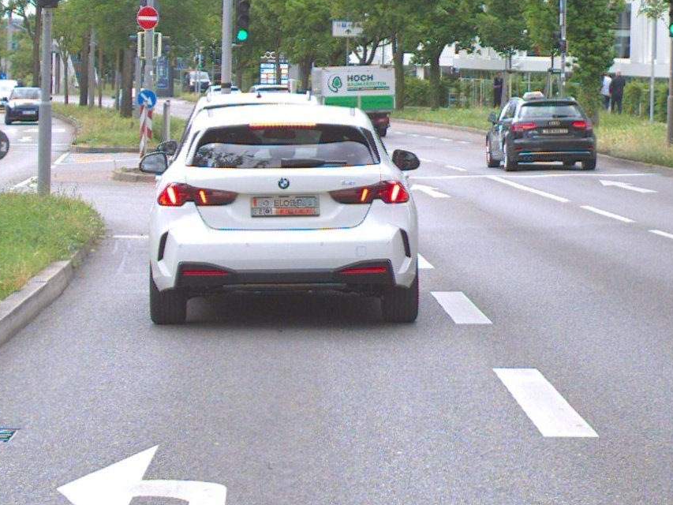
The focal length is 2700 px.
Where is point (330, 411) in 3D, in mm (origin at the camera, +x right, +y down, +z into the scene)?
(-30, 772, 13282)

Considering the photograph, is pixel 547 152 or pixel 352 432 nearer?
pixel 352 432

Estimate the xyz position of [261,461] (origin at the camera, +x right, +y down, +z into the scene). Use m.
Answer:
(-0.32, 0.87, 11.44)

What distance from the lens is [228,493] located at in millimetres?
10438

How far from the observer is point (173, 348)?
16686 millimetres

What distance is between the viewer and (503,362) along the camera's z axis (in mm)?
15606

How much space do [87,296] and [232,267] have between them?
3953 millimetres

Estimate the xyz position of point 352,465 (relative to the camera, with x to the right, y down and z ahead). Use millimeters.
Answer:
(67, 883, 11313)

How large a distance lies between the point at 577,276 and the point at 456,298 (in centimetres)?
264

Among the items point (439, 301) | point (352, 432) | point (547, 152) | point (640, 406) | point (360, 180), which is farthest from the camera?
point (547, 152)

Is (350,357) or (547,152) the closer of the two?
(350,357)

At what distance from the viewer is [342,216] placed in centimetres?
1760

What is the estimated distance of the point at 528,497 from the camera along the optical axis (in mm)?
10352

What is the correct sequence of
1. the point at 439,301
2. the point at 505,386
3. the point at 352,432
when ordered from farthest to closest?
the point at 439,301, the point at 505,386, the point at 352,432

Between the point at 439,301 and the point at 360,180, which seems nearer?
the point at 360,180

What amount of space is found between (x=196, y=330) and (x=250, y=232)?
0.84m

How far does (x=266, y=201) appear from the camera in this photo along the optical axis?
17.3 m

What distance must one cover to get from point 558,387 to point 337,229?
11.4 feet

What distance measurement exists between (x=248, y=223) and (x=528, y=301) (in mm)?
3333

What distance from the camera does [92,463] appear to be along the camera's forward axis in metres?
11.4

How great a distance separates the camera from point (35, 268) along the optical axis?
21179 millimetres

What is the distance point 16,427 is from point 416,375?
9.99 ft

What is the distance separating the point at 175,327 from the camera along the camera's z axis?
18.0m
